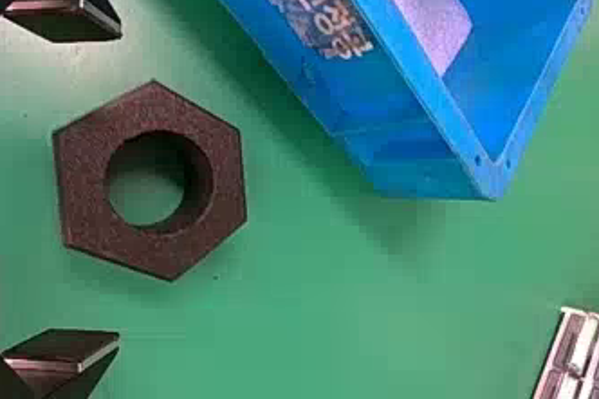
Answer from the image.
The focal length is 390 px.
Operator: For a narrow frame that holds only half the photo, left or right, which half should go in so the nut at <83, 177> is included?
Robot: left
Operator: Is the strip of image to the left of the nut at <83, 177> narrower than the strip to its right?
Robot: yes
